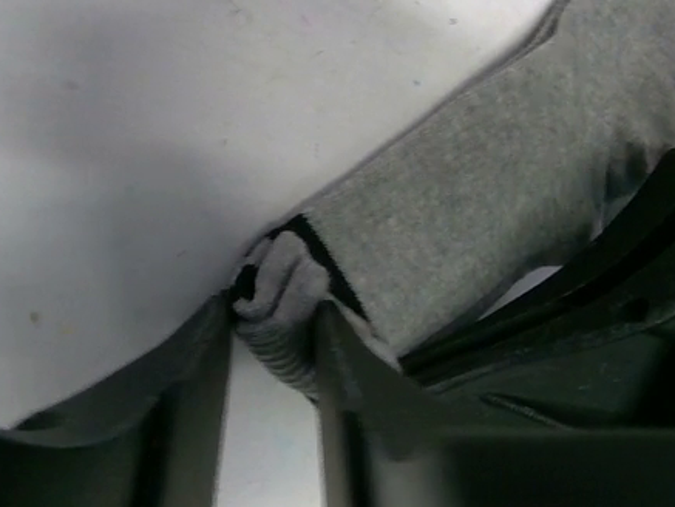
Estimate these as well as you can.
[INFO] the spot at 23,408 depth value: 13.6 centimeters
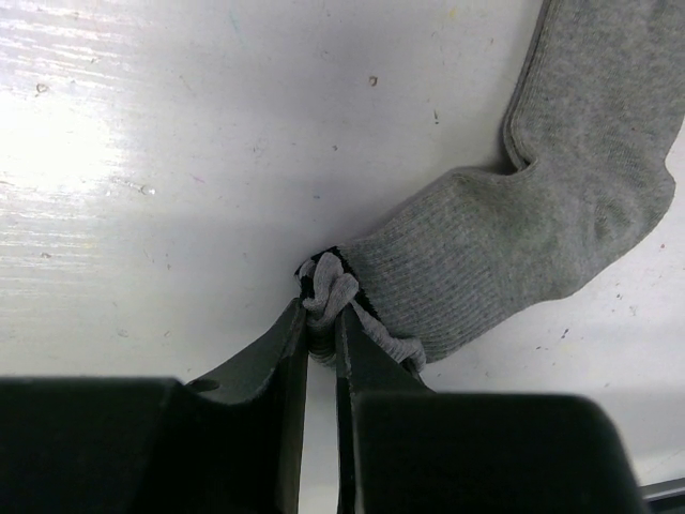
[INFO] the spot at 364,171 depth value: 14.0 centimeters
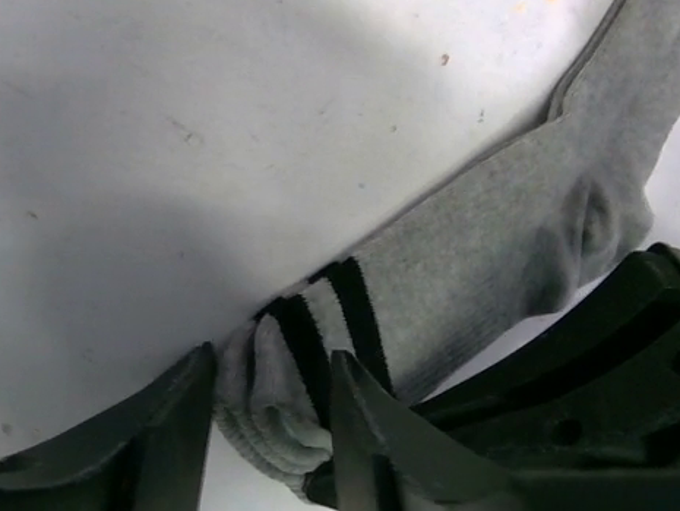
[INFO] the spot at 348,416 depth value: 10.3 centimeters
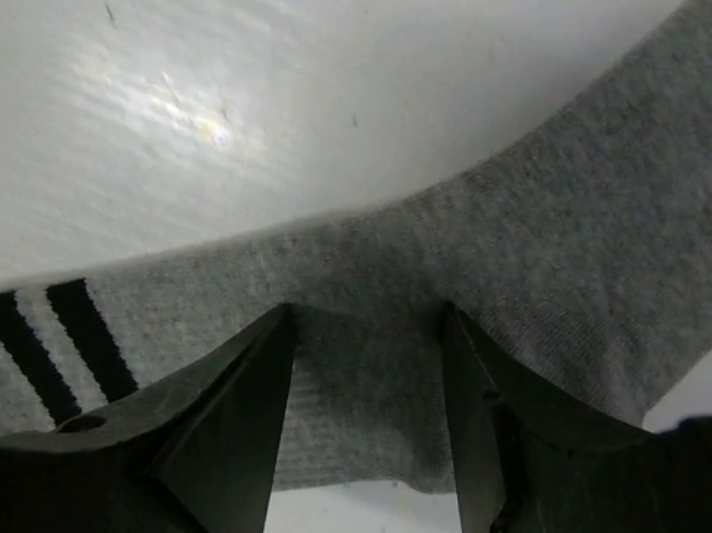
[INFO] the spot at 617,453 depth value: 4.1 centimeters
